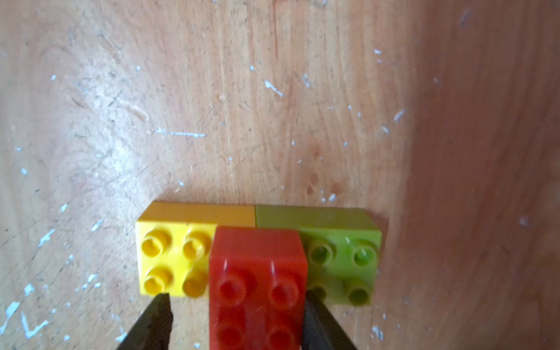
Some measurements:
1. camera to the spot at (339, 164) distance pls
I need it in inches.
About 4.8 inches.
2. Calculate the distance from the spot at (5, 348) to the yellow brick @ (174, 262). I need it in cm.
My estimate is 12.3 centimetres.
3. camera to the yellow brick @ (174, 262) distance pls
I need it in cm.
About 10.4 centimetres from the camera.
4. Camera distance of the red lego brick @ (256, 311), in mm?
The depth is 92 millimetres.
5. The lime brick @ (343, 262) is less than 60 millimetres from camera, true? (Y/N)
N.
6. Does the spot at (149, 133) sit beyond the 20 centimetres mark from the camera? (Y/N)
N.
